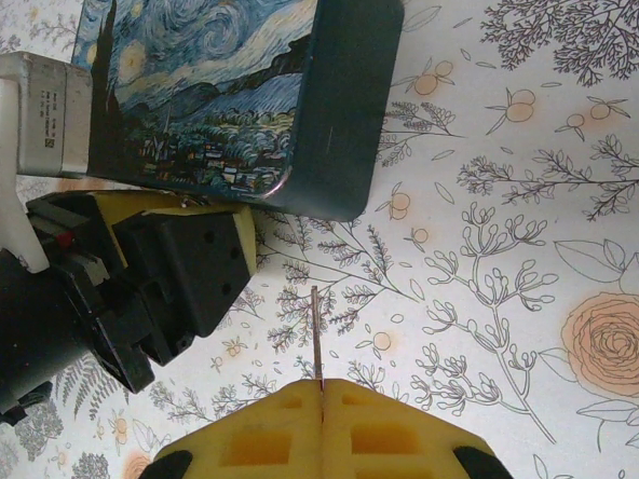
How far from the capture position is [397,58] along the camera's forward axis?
0.221 meters

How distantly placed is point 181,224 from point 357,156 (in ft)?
0.284

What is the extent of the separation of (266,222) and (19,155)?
5.19 inches

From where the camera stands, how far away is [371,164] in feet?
0.713

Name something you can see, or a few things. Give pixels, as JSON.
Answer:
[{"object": "key", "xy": [315, 332]}]

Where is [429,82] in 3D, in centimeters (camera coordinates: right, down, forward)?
(5.5, -7.9, 21.1)

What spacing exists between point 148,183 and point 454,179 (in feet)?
0.475

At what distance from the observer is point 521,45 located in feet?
0.625

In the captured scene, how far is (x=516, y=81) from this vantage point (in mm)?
190

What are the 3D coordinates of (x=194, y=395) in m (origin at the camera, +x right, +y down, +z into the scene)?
(-0.079, 0.099, 0.265)

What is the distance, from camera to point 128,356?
0.164 m

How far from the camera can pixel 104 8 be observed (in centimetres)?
23.4

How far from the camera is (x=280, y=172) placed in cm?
15.6

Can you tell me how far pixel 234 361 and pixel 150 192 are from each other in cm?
11.1

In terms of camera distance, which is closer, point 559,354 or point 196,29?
point 559,354

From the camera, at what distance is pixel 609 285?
163mm

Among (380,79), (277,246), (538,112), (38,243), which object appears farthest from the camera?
(277,246)

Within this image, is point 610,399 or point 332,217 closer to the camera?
point 610,399
